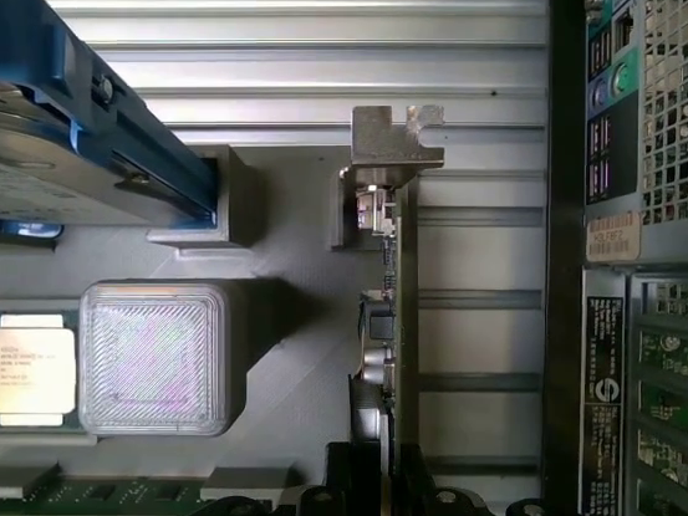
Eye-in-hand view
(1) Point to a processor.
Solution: x=27, y=362
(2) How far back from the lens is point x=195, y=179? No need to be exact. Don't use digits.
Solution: seventeen centimetres
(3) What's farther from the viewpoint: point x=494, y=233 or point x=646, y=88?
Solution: point x=494, y=233
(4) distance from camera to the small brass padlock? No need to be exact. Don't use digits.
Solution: no small brass padlock visible
